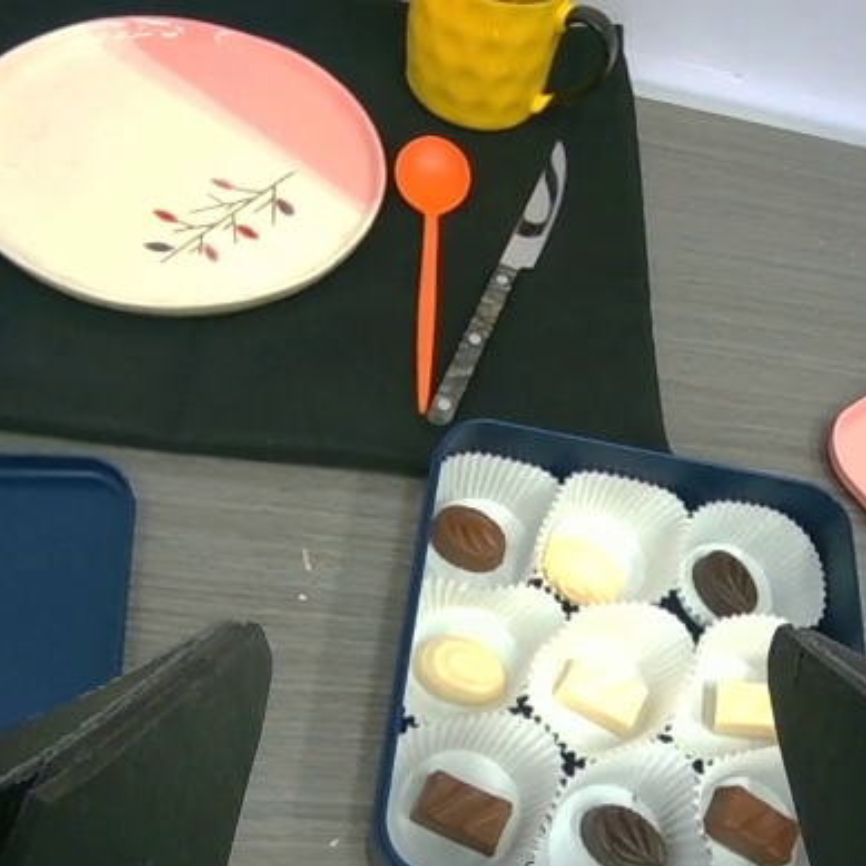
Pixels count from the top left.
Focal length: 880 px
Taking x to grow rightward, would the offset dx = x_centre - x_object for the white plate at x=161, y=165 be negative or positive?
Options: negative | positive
positive

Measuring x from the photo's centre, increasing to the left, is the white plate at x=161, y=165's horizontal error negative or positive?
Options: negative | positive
positive

